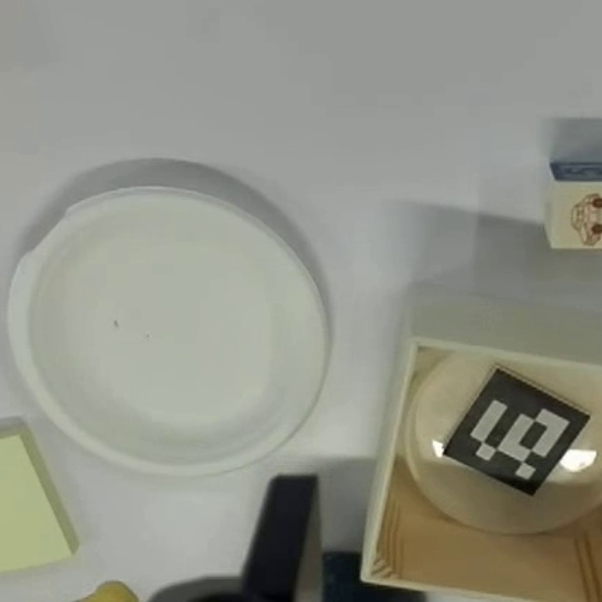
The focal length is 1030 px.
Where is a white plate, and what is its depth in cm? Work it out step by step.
Position in the image: (168, 330)
Edges: (7, 331), (327, 331)
Span in the image = 327 - 7 = 320 px
True span ~ 15.4 cm
Depth = focal length * true span / span in the image = 1030 * 15.4 / 320 = 49.6 cm
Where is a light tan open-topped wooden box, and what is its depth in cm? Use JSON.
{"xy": [556, 330], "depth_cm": 47.0}
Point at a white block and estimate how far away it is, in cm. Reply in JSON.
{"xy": [584, 212], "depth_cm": 44.6}
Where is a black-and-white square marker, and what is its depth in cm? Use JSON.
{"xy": [518, 430], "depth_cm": 52.4}
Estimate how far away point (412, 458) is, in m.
0.529
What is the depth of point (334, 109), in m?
0.458
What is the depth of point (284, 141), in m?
0.465
